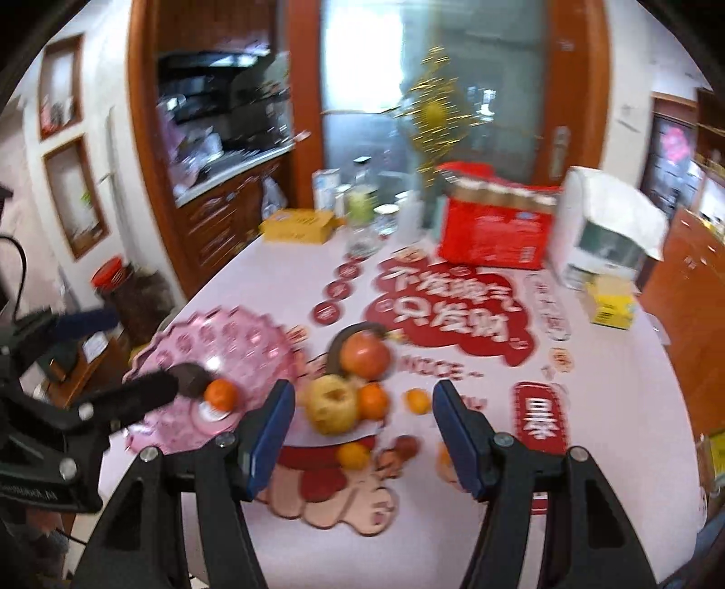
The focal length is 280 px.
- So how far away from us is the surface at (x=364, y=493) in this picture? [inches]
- Around 10.6 in
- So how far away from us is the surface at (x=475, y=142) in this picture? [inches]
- Around 22.9 in
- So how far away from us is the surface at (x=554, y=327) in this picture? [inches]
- Around 18.2 in
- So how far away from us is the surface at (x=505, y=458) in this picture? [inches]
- Around 2.7 in
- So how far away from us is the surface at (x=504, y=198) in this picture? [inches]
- Around 20.0 in
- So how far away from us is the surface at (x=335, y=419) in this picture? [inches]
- Around 11.5 in
